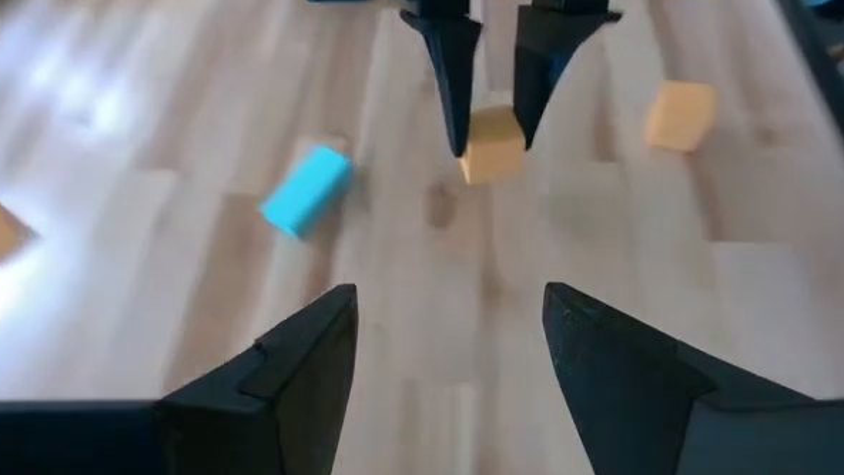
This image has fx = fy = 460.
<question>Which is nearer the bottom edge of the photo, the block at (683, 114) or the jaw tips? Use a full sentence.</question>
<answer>The jaw tips are closer to the bottom edge than the block at (683, 114).</answer>
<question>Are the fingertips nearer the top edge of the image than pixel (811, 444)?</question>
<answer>Yes.</answer>
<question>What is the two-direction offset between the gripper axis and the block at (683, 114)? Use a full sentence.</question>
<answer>Move the gripper 15.1 cm to the right and 2.5 cm up.</answer>
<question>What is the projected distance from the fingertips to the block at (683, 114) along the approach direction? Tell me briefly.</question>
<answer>About 18.6 cm.</answer>
